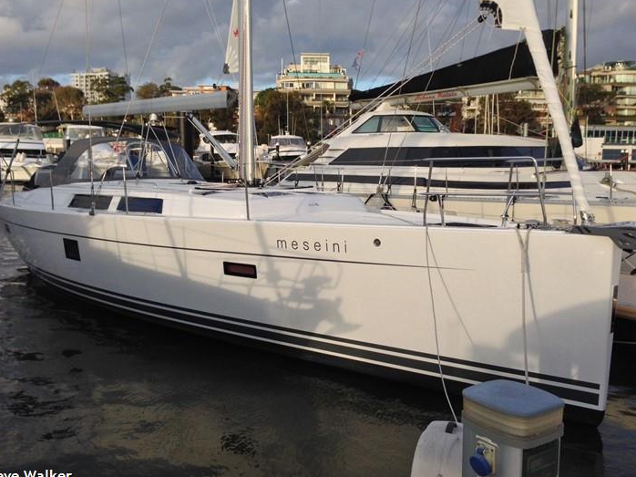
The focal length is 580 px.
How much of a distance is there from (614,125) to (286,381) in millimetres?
56368

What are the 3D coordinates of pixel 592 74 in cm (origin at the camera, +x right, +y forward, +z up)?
(3680, 7752, 2197)

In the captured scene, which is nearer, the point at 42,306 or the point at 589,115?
the point at 42,306

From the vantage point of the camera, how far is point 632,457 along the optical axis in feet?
14.1

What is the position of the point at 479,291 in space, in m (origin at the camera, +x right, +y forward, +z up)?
(1.25, 4.50, -0.41)

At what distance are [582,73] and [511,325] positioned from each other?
9.68 m

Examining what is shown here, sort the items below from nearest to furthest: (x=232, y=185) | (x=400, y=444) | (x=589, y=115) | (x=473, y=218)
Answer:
(x=400, y=444)
(x=473, y=218)
(x=232, y=185)
(x=589, y=115)

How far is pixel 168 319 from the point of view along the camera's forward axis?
6365 mm

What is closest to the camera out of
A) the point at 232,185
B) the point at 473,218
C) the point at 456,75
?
the point at 473,218

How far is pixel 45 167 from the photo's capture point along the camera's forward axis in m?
10.4

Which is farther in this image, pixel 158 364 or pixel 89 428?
pixel 158 364

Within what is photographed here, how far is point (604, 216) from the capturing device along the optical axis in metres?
8.51

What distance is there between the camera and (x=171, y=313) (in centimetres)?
625

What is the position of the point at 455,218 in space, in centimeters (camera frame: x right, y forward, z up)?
(133, 566, 20)

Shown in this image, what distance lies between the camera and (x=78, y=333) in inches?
268

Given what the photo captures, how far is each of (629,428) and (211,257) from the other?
394 centimetres

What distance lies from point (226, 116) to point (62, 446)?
4097 cm

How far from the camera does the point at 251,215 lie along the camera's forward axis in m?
5.80

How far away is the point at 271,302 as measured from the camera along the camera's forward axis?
545 cm

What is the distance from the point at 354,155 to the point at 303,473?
8571 mm

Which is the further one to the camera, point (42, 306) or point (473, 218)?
point (42, 306)

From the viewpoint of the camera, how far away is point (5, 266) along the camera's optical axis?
10.4m

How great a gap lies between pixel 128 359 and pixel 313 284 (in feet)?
7.32
